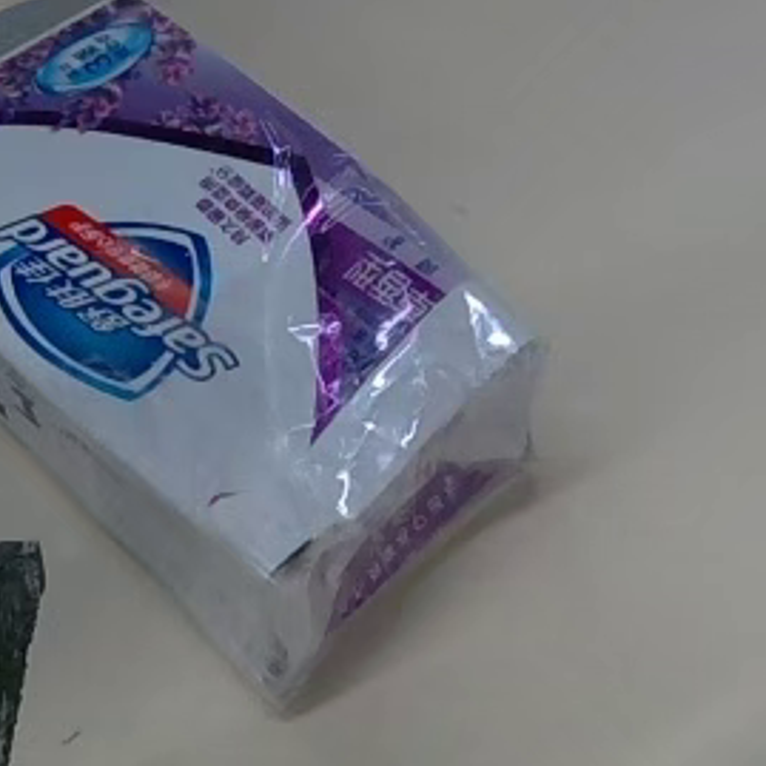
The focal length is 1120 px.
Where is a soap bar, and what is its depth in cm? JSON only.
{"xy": [257, 365], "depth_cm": 14.3}
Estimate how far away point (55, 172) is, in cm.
16.4
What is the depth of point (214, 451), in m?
0.137
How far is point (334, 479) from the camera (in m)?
0.134
